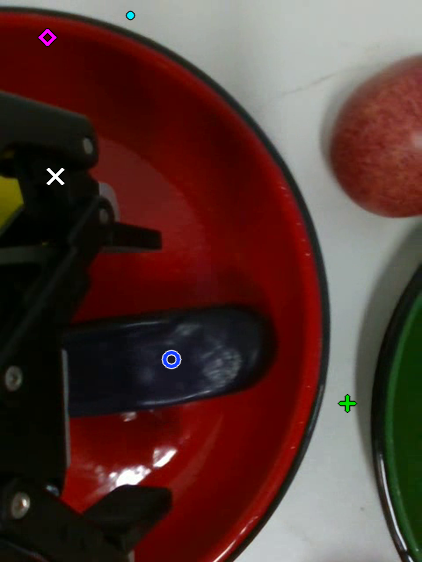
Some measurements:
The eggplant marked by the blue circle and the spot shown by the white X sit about 83 mm from each other.
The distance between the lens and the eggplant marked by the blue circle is 189 mm.
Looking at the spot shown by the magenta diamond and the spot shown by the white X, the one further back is the spot shown by the magenta diamond.
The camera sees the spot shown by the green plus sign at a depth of 227 mm.
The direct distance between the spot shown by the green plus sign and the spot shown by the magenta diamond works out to 190 mm.
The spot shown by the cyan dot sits 242 mm from the camera.
